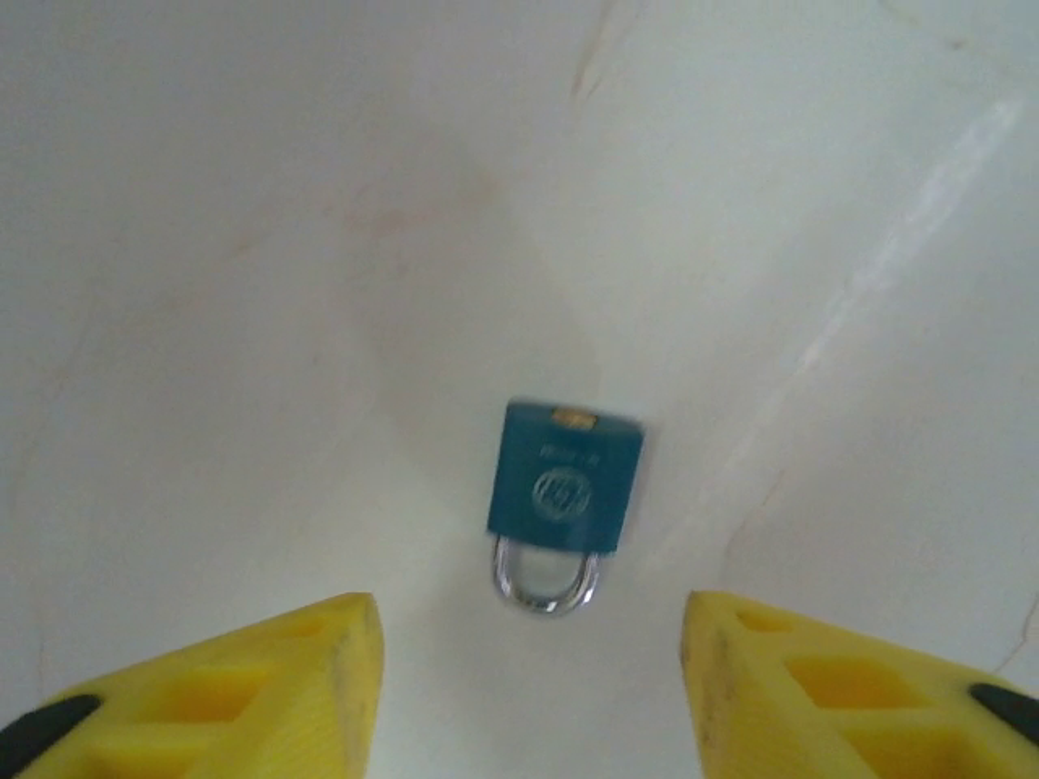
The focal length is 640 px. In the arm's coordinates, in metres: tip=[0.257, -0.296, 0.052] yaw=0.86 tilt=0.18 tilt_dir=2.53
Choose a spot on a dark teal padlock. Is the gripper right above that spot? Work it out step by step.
Dark teal padlock: at (569, 461)
Where the gripper would land: (532, 546)
Gap right in the picture ~ 0.007 m
Gap up in the picture ~ 0.017 m
Picture right, in the arm's axes = (cos(yaw), sin(yaw)) = (cos(0.86), sin(0.86)) = (0.652, 0.758)
Picture up, in the arm's axes = (-sin(yaw), cos(yaw)) = (-0.758, 0.652)
Move = gap right * picture right + gap up * picture up = 0.007 * (0.652, 0.758) + 0.017 * (-0.758, 0.652) = (-0.008, 0.016) m
Goal = tip + move = (0.257, -0.296) + (-0.008, 0.016) = (0.249, -0.280) m
Distance to move = sqrt((-0.008)**2 + 0.016**2) = 0.018 m
Lined up (within 0.02 m)? 0.018 < 0.02, so yes
